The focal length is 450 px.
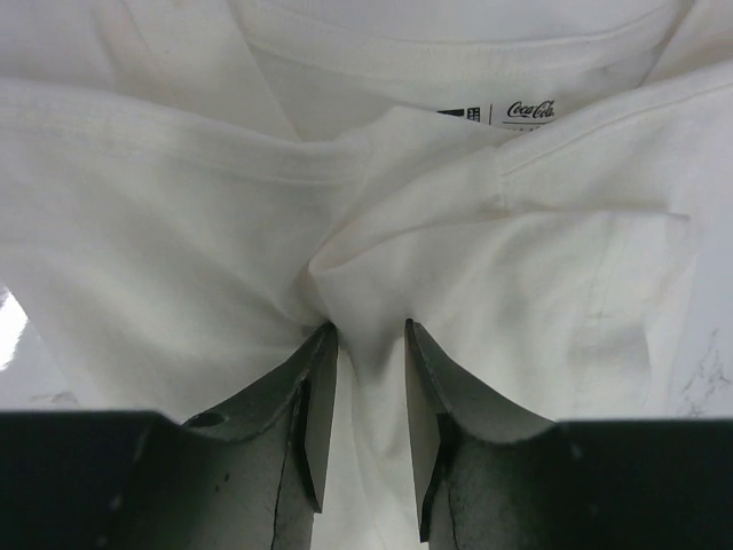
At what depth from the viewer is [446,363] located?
4.18 inches

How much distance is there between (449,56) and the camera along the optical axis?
13.1cm

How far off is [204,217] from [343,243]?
41 mm

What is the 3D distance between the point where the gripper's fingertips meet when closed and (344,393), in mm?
26

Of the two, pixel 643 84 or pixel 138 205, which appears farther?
pixel 643 84

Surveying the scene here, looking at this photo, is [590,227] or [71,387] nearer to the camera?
[71,387]

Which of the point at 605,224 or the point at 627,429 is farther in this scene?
the point at 605,224

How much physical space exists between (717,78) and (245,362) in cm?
18.7

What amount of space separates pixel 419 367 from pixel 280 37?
0.301 feet

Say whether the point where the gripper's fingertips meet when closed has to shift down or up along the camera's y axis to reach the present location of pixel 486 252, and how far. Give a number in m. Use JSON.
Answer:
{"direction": "up", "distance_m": 0.027}

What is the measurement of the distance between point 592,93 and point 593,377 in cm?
11.1

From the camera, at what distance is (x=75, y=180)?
4.40 inches

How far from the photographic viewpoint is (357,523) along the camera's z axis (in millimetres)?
183

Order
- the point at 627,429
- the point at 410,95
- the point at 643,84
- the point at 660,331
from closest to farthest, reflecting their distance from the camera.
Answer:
the point at 627,429 → the point at 410,95 → the point at 643,84 → the point at 660,331

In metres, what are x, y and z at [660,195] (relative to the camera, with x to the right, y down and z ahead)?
(0.105, -0.030, 0.162)

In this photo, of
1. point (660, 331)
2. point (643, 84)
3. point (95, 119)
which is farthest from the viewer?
point (660, 331)

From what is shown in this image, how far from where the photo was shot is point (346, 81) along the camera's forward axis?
4.93 inches

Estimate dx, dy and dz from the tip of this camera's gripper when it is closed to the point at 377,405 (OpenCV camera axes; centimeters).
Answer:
(0.3, 2.8, 1.2)

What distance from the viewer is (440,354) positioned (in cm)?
11.3

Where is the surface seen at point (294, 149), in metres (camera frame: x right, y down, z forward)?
(-0.021, -0.035, 0.123)

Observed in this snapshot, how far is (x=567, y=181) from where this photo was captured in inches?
6.05

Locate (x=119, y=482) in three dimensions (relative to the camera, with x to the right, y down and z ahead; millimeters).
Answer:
(-17, 14, 31)

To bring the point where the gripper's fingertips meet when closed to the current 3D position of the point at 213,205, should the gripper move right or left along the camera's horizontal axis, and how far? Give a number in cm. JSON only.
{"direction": "left", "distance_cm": 4.3}

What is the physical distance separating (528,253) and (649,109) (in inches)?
2.53

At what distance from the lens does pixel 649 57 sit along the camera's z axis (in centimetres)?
15.1

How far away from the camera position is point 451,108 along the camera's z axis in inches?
5.37

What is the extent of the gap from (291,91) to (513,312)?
0.10m
